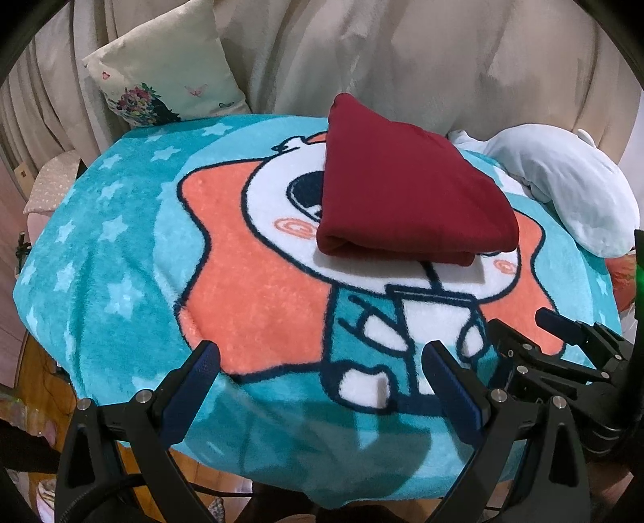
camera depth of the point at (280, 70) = 0.36 m.
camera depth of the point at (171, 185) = 0.28 m.
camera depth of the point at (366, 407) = 0.16 m.
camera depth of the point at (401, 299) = 0.21 m.
